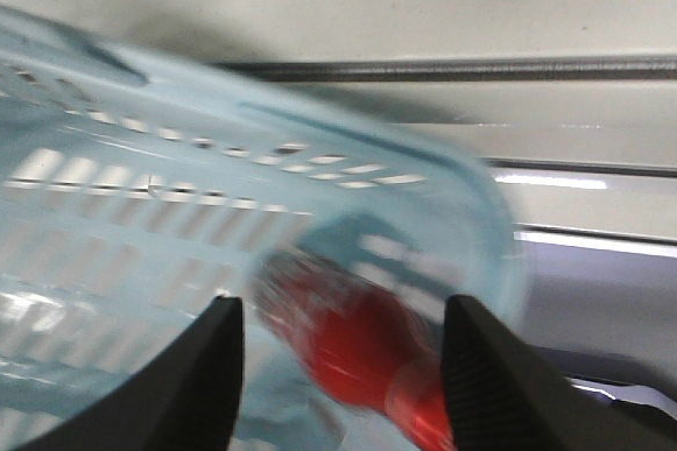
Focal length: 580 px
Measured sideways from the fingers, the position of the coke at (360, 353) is 0.7 cm to the right.
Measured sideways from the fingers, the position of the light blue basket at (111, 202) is 13.3 cm to the left.
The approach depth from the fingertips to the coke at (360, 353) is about 8.1 cm.
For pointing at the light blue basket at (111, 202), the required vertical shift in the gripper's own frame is down.
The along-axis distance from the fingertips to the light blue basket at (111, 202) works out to 21.4 cm.
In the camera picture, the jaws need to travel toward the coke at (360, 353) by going down.
